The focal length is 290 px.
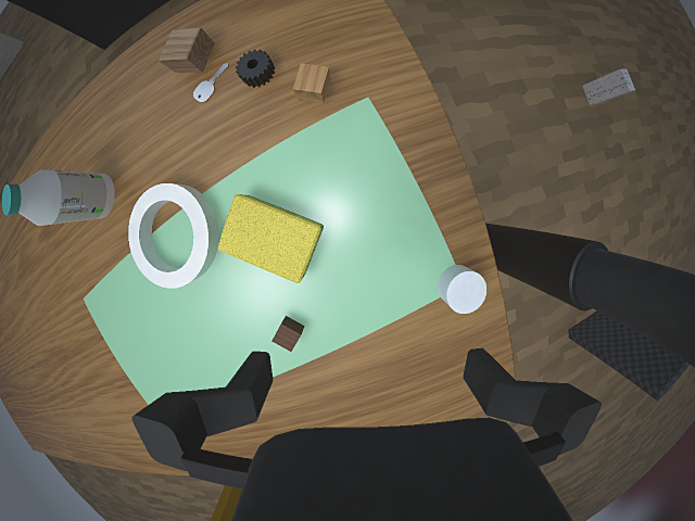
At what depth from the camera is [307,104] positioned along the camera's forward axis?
0.26 metres

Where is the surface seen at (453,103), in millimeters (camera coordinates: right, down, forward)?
(390, -577, 893)

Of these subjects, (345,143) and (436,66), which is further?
(436,66)

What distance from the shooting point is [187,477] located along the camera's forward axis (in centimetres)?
126.7

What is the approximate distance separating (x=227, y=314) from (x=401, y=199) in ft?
0.73

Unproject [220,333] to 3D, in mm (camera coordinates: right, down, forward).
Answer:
(-145, 84, 299)

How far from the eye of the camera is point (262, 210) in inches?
9.52

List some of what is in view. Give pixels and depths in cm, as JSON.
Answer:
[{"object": "sponge", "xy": [269, 237], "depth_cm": 24.6}, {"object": "gear", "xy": [257, 73], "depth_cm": 22.8}, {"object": "key", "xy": [209, 86], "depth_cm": 24.6}, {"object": "cap", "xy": [462, 289], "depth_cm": 25.5}, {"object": "block", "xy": [288, 333], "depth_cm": 27.2}]

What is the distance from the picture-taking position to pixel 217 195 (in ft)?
0.89

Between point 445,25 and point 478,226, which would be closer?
point 478,226

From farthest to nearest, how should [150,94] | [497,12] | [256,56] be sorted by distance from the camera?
[497,12] > [150,94] > [256,56]

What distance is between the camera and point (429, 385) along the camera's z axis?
31.0cm

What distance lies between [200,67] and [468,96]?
984 mm

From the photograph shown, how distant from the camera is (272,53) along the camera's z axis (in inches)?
9.58

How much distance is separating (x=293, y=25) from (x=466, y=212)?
0.28 m

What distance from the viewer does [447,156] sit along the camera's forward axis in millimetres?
264

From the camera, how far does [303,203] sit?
0.893 feet

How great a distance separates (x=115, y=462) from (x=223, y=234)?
63.7 cm
